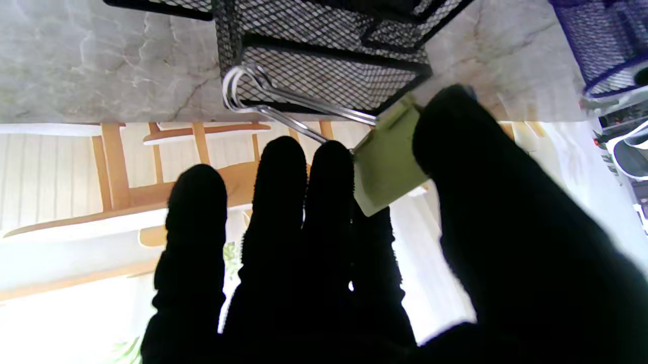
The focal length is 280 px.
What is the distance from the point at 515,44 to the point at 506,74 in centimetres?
7.9

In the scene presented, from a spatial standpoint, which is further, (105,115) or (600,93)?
(105,115)

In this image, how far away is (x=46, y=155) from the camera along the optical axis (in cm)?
29.0

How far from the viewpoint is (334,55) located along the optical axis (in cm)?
11.7

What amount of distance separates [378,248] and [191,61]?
22.8 cm

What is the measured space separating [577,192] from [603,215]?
102 mm

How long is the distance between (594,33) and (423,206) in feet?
0.85

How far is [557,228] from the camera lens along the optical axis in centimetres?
5.1

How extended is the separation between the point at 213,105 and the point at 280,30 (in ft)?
0.77

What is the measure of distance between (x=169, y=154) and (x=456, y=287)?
0.40m

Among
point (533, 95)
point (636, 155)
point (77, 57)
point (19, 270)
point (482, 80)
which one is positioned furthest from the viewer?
point (636, 155)

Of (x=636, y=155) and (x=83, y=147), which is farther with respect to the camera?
(x=636, y=155)

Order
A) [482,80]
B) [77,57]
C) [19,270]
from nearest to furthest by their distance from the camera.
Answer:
[77,57]
[19,270]
[482,80]

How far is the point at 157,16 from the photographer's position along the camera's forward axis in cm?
19.3

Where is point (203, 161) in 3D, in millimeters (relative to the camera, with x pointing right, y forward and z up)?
(-139, 338, 28)

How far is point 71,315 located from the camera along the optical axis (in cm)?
24.2

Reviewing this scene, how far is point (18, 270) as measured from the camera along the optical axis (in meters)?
0.25

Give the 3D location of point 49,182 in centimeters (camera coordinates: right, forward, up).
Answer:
(-27.7, 28.2, 0.2)

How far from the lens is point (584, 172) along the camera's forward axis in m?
0.67

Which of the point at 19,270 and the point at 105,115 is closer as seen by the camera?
the point at 19,270

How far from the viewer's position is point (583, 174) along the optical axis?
66.1 cm

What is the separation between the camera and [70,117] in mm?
290

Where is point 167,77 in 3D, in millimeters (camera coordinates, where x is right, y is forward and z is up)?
(-140, 258, 100)
